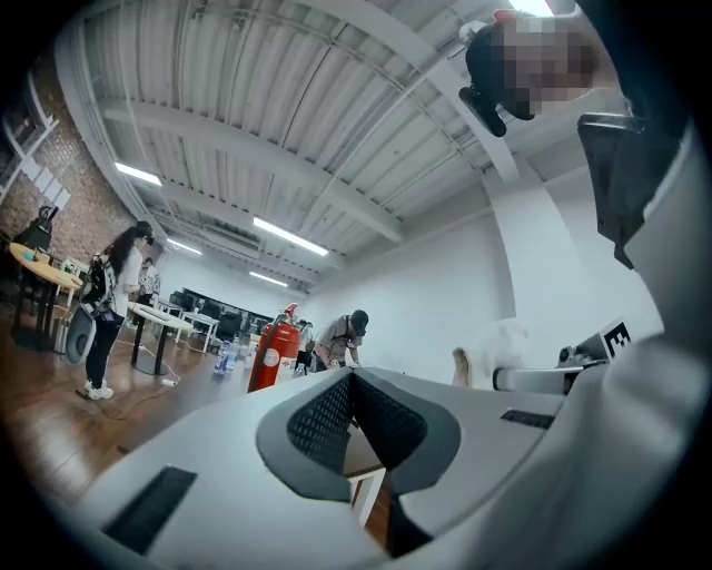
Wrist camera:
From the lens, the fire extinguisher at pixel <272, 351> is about 17.9 inches away.
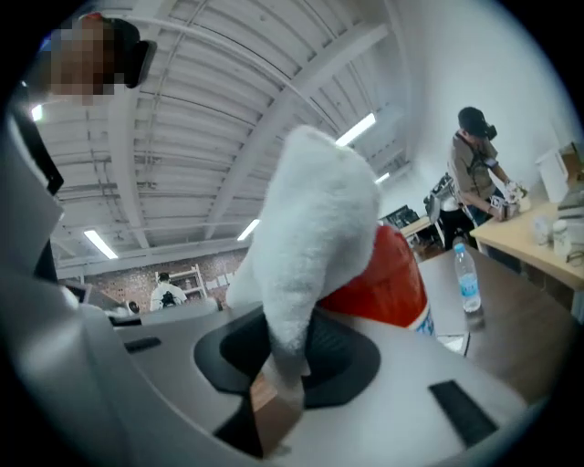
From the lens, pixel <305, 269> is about 2.8 inches away.
